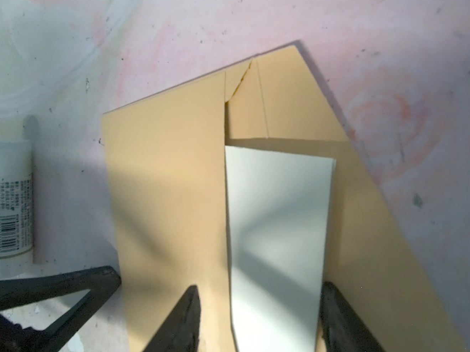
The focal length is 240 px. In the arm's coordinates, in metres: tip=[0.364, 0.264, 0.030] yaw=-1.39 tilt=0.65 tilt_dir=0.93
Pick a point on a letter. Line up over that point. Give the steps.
Letter: pixel (278, 231)
Going straight down, the gripper lands at: (266, 283)
Offset right in the picture ≈ 0.006 m
Offset up in the picture ≈ 0.022 m
Picture right, in the arm's axes = (cos(yaw), sin(yaw)) = (cos(-1.39), sin(-1.39)) = (0.180, -0.984)
Picture up, in the arm's axes = (-sin(yaw), cos(yaw)) = (0.984, 0.180)
Move = offset right × picture right + offset up × picture up = 0.006 × (0.180, -0.984) + 0.022 × (0.984, 0.180) = (0.023, -0.002) m
New position = tip + move = (0.364, 0.264) + (0.023, -0.002) = (0.387, 0.262) m
Length of the move = √(0.023² + (-0.002)²) = 0.023 m
Already lined up (within 0.02 m)? 0.023 ≥ 0.02, so no
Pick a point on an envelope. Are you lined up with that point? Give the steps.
Envelope: pixel (168, 176)
Going straight down, the gripper lands at: (266, 283)
Offset right in the picture ≈ -0.058 m
Offset up in the picture ≈ 0.041 m
Picture right, in the arm's axes = (cos(yaw), sin(yaw)) = (cos(-1.39), sin(-1.39)) = (0.180, -0.984)
Picture up, in the arm's axes = (-sin(yaw), cos(yaw)) = (0.984, 0.180)
Move = offset right × picture right + offset up × picture up = -0.058 × (0.180, -0.984) + 0.041 × (0.984, 0.180) = (0.030, 0.064) m
New position = tip + move = (0.364, 0.264) + (0.030, 0.064) = (0.394, 0.328) m
Length of the move = √(0.030² + 0.064²) = 0.071 m
Lined up (within 0.02 m)? 0.071 ≥ 0.02, so no
